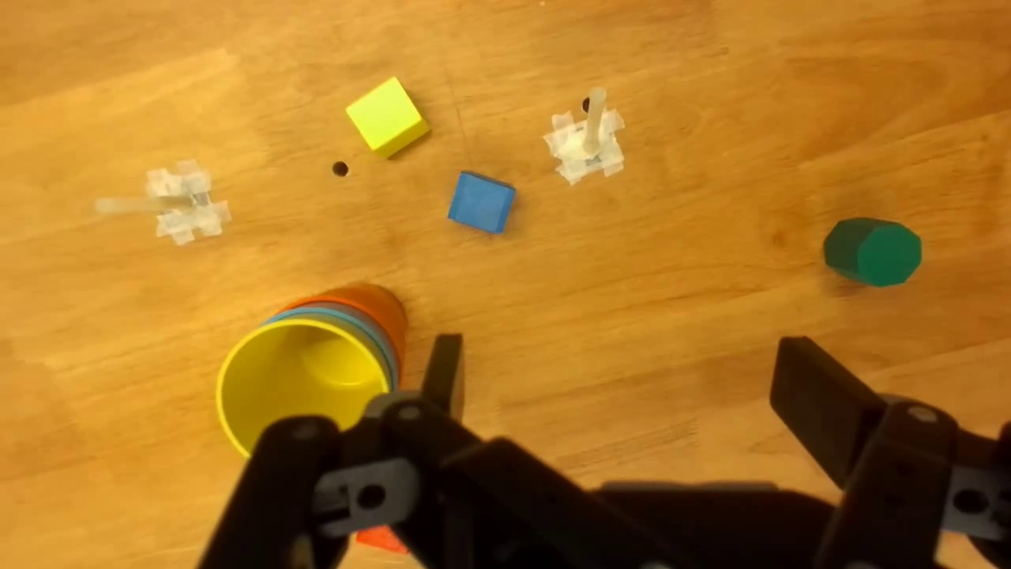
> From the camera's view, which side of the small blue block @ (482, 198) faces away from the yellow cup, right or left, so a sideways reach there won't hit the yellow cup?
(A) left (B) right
(B)
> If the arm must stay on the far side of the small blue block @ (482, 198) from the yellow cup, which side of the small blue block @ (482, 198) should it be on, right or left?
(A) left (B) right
(B)
